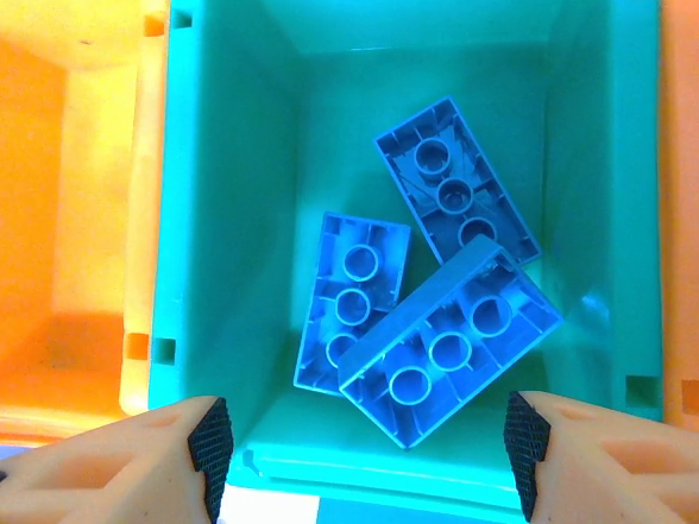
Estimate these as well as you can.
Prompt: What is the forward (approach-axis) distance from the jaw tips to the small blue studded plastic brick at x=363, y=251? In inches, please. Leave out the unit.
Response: 3.2

